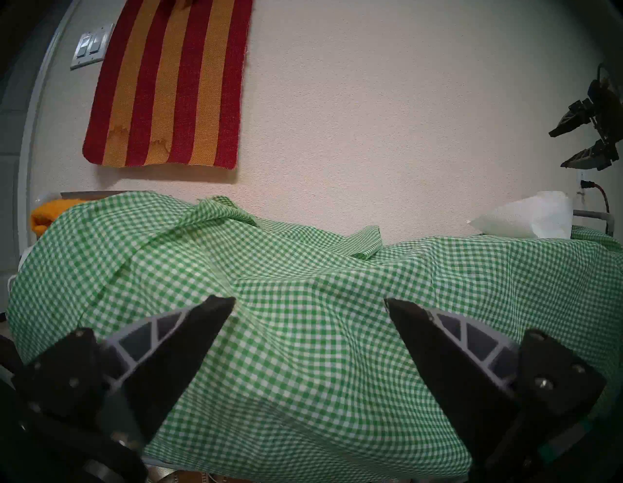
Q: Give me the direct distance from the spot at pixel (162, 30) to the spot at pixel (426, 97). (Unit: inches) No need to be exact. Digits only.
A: 25
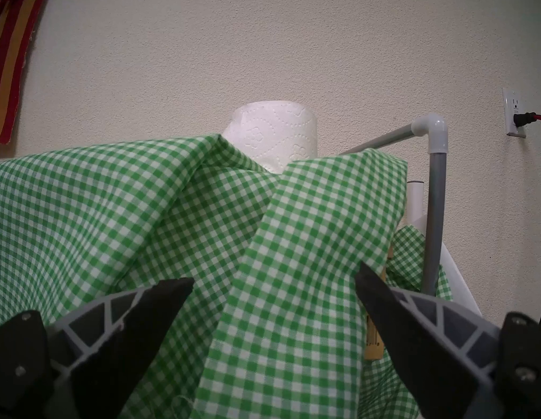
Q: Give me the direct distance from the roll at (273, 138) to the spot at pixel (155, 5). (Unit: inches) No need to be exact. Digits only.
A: 19
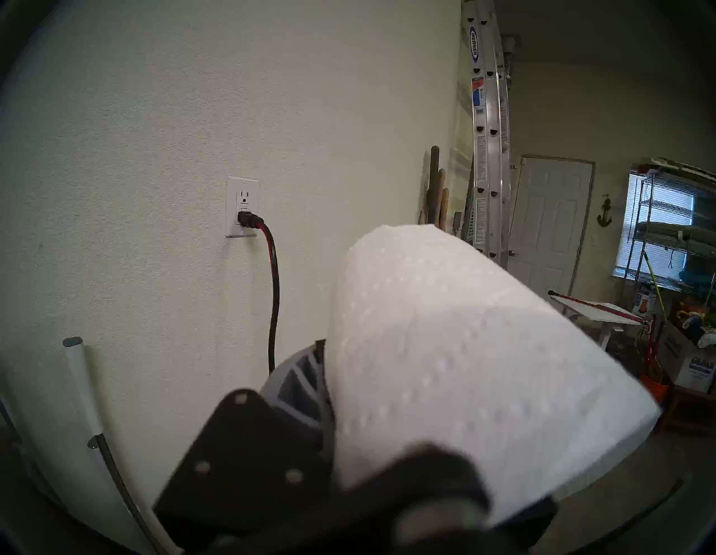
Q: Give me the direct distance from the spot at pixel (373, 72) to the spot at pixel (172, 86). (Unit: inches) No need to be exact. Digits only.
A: 23
